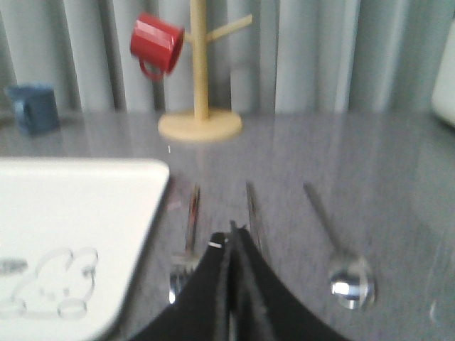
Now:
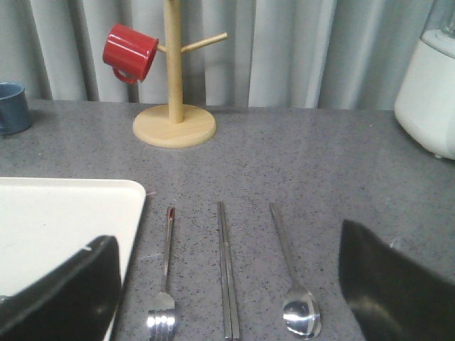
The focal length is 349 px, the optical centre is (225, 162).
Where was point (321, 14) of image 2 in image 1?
[347, 12]
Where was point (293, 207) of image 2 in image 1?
[330, 188]
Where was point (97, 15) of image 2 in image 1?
[127, 23]
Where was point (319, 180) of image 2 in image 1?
[357, 166]
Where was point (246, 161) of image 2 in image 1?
[275, 151]
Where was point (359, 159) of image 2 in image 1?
[399, 149]
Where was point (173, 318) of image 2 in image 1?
hidden
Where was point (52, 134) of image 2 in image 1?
[78, 132]
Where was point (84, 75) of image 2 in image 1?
[113, 85]
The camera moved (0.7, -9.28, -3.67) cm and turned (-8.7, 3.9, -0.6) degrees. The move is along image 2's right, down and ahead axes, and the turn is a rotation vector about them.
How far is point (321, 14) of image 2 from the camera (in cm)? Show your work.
In image 1: (347, 12)
Lens distortion: small
Corrected for the turn = (347, 12) rotated by (8.7, -3.9, 0.6) degrees = (332, -50)
Shift in y = -50 - 14 = -64 px
Pixels from centre = -50 - 162 = -212 px
Depth = (focal length × move down - pixels from centre × move ahead) / shift = (349 × (-9.28) - (-212) × (-3.67)) / (-64) = (-3238.72 - 778.04) / (-64) = -4016.76 / (-64) = 62.8 cm
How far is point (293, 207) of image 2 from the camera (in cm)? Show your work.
In image 1: (330, 188)
Lens distortion: small
Corrected for the turn = (330, 188) rotated by (8.7, -3.9, 0.6) degrees = (305, 136)
Shift in y = 136 - 207 = -71 px
Pixels from centre = 136 - 162 = -26 px
Depth = (focal length × move down - pixels from centre × move ahead) / shift = (349 × (-9.28) - (-26) × (-3.67)) / (-71) = (-3238.72 - 95.42) / (-71) = -3334.14 / (-71) = 47.0 cm
